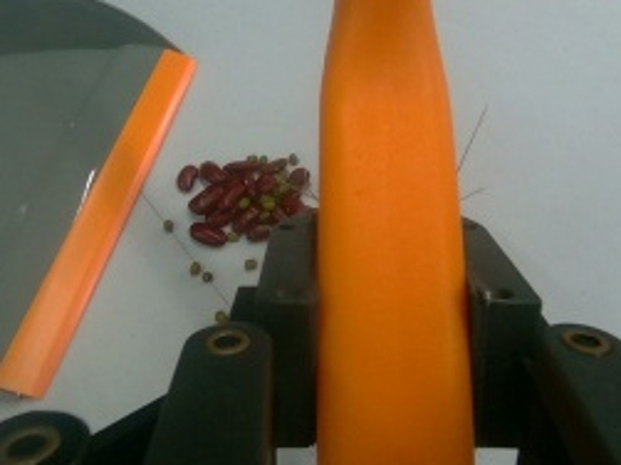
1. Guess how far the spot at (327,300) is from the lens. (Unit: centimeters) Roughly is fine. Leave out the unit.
8
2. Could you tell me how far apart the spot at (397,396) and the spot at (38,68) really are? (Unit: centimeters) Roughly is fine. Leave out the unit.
26
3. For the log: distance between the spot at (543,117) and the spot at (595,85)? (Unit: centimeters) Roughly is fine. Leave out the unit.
4
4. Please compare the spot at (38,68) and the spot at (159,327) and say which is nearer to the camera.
spot at (159,327)
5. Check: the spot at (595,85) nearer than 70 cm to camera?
yes
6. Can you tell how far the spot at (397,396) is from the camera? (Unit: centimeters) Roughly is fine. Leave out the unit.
8
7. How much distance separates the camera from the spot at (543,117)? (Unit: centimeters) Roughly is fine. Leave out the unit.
26
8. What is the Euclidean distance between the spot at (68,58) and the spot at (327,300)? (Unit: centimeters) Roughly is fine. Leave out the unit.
24
